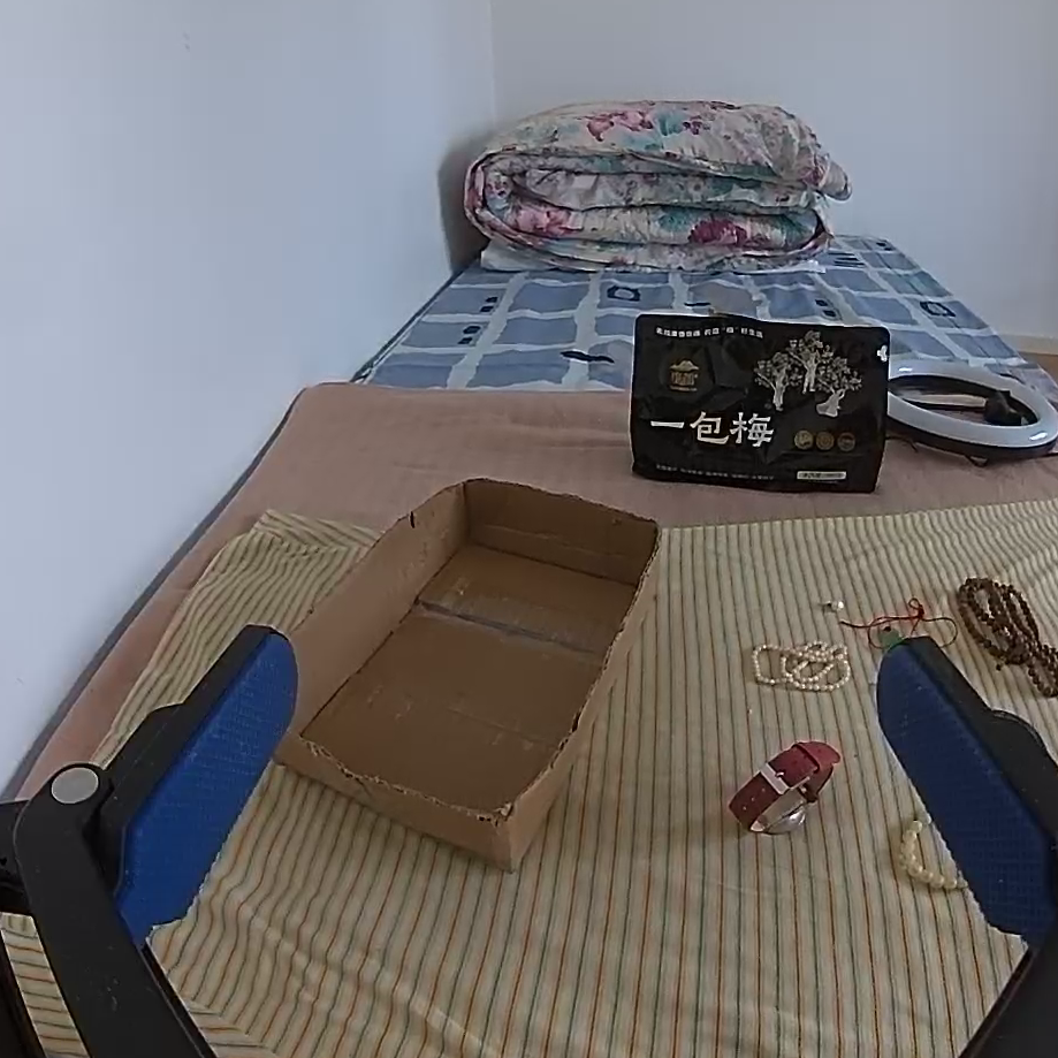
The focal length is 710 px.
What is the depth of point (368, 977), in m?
0.255
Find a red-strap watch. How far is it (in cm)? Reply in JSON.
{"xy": [771, 804], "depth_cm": 30.8}
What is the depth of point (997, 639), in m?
0.436
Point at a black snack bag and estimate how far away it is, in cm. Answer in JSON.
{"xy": [752, 403], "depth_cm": 62.6}
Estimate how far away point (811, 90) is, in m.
1.583
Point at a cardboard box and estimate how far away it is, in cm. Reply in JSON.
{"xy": [458, 663], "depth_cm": 44.5}
